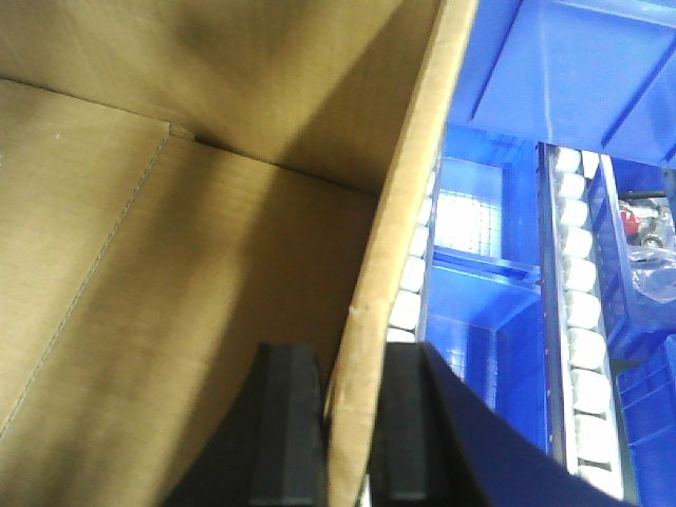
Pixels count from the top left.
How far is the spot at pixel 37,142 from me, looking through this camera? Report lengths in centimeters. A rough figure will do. 31 centimeters.
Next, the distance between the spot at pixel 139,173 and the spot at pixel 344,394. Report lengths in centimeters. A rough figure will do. 25 centimeters.
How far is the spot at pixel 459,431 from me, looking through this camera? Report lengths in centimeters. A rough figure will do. 8 centimeters.
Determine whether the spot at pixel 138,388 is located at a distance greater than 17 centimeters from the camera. Yes.
